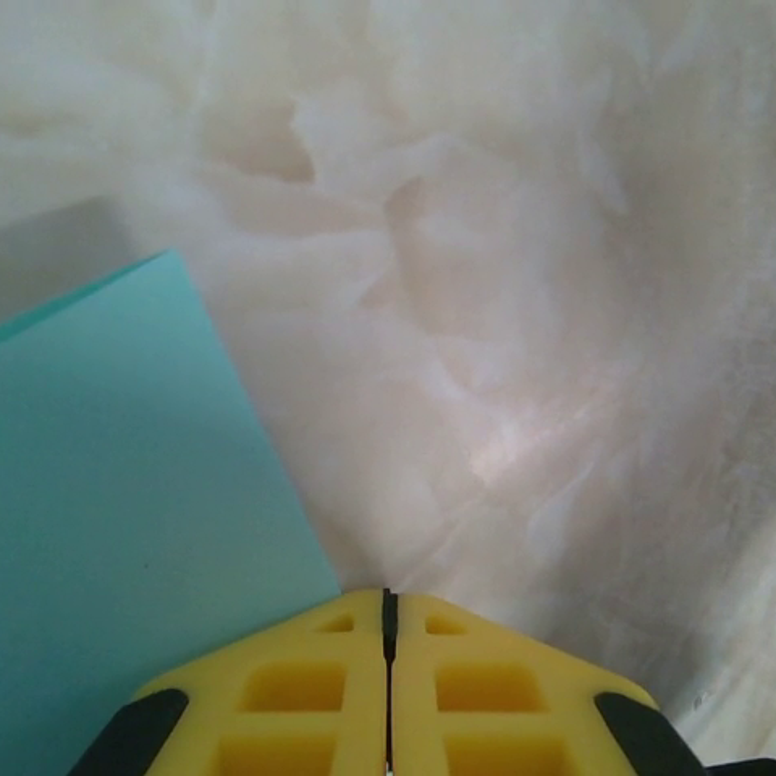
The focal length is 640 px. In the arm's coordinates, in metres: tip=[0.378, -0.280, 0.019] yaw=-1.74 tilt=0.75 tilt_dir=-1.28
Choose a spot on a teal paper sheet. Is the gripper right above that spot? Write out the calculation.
Teal paper sheet: pixel (92, 521)
Going straight down, the gripper lands at: (377, 617)
Gap right in the picture ≈ -0.040 m
Gap up in the picture ≈ 0.025 m
Picture right, in the arm's axes = (cos(yaw), sin(yaw)) = (cos(-1.74), sin(-1.74)) = (-0.168, -0.986)
Picture up, in the arm's axes = (-sin(yaw), cos(yaw)) = (0.986, -0.168)
Move = gap right × picture right + gap up × picture up = -0.040 × (-0.168, -0.986) + 0.025 × (0.986, -0.168) = (0.031, 0.035) m
Goal = tip + move = (0.378, -0.280) + (0.031, 0.035) = (0.409, -0.245) m
Length of the move = √(0.031² + 0.035²) = 0.047 m
Lined up (within 0.02 m)? 0.047 ≥ 0.02, so no
